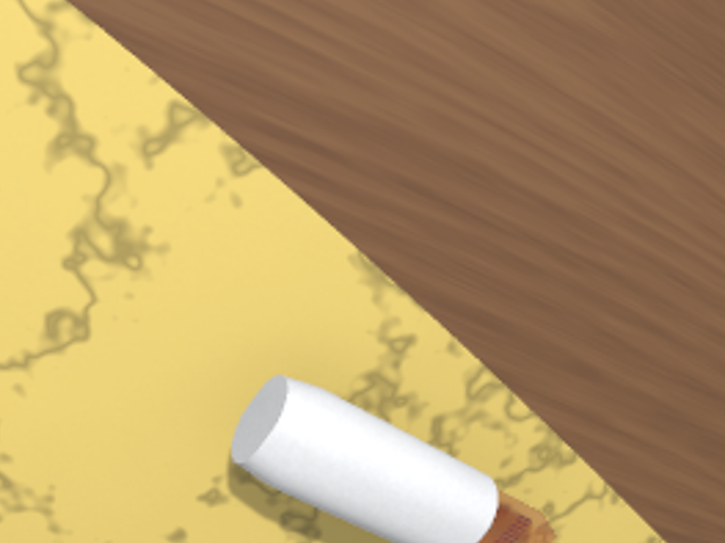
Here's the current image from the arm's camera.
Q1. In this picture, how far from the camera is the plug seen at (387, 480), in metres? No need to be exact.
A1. 0.12 m

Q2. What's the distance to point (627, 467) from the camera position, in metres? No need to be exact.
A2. 0.15 m

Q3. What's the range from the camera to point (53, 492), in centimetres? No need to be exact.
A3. 13 cm

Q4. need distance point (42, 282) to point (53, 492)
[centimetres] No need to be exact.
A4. 3 cm

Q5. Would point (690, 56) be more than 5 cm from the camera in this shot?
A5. Yes

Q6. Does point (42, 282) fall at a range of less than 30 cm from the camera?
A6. Yes

